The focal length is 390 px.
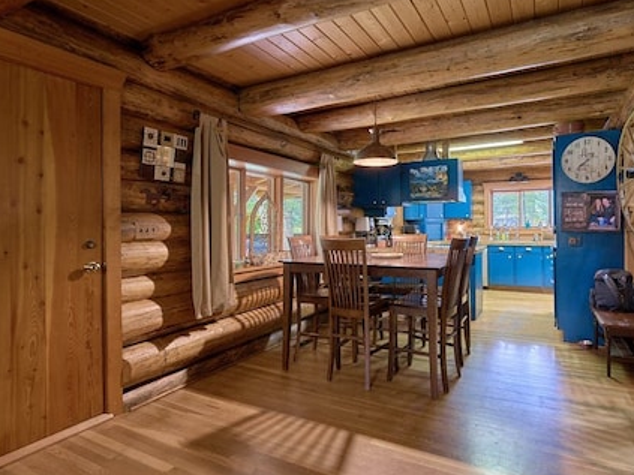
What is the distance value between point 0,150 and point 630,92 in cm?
444

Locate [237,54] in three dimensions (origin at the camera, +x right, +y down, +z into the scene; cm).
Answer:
(-62, -146, 310)

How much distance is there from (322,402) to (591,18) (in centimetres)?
308

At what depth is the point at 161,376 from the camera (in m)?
3.13

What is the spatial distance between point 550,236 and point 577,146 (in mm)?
3965

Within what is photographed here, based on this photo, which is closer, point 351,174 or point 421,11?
point 421,11

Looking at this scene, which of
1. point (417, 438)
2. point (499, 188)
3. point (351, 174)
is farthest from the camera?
point (499, 188)

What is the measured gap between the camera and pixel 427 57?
2813mm

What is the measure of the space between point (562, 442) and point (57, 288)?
306 cm

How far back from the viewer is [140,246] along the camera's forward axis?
304 cm

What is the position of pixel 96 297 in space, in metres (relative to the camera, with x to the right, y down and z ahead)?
(-1.40, 0.38, 2.68)

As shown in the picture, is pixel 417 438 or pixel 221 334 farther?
pixel 221 334

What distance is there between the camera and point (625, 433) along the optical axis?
213 cm

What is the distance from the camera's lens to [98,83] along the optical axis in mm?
2588

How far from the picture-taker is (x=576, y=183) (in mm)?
3747

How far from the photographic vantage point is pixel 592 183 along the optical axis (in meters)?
3.67

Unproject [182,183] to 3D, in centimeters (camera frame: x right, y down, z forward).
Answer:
(-111, -46, 336)

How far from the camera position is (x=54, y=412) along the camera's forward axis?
2.51 metres

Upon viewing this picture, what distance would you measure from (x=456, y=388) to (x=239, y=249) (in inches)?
97.8

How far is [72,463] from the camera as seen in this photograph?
7.38 ft

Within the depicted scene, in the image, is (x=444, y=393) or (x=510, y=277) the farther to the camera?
(x=510, y=277)

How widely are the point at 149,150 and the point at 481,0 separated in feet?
8.36

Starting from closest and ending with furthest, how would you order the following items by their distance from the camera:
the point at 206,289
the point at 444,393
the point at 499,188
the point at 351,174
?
1. the point at 444,393
2. the point at 206,289
3. the point at 351,174
4. the point at 499,188
